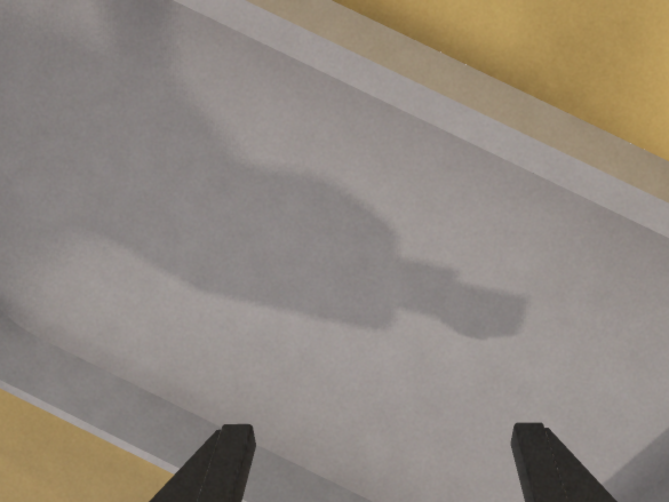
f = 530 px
I need to move sideways to line up with the tray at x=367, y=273, and the move is 0.005 metres to the left.
I need to move sideways to line up with point x=313, y=238, and the move is 0.021 metres to the left.
I need to move sideways to line up with point x=215, y=145, and the move is 0.047 metres to the left.
I need to move sideways to line up with point x=507, y=472, and the move is 0.043 metres to the right.
The camera is separated from the tray by 0.160 metres.
The fingertips would draw even with point x=507, y=472 after a forward move of 0.033 metres.
The estimated depth of point x=215, y=145 from the camera is 0.150 metres.
